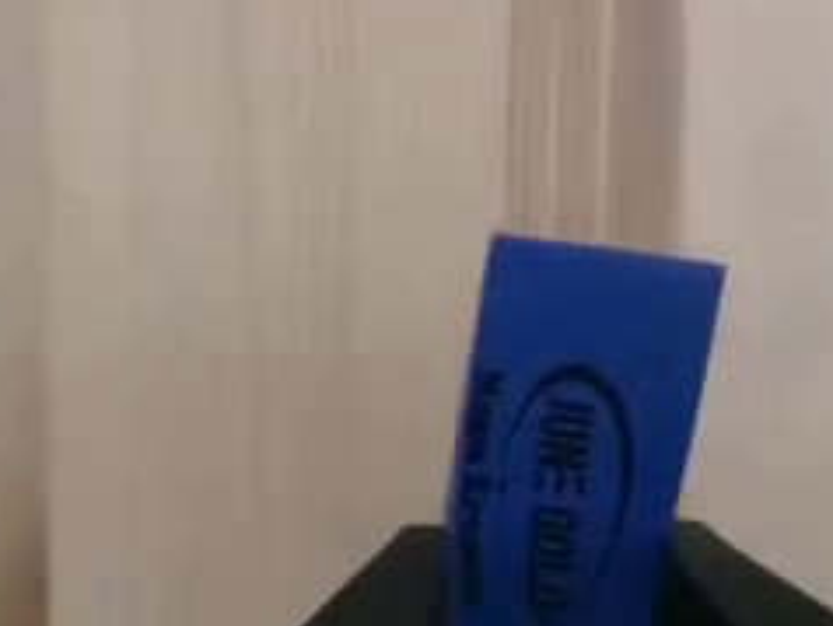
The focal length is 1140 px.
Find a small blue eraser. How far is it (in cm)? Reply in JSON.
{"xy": [593, 330], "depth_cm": 9.8}
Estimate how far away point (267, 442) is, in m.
0.167
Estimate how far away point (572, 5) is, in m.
0.159
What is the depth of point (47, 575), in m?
0.171
